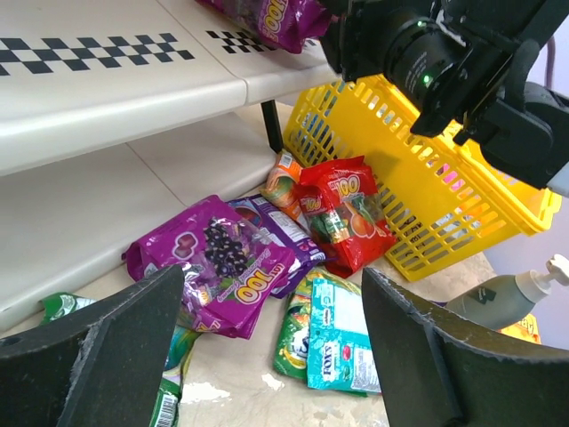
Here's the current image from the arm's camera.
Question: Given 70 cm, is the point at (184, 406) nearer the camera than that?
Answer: yep

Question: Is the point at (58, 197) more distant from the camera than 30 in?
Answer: nope

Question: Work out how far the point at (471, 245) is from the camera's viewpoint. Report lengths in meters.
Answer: 0.517 m

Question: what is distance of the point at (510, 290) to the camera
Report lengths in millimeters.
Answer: 531 mm

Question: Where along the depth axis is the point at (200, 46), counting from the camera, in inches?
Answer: 12.8 in

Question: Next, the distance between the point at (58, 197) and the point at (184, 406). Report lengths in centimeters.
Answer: 26.5 cm

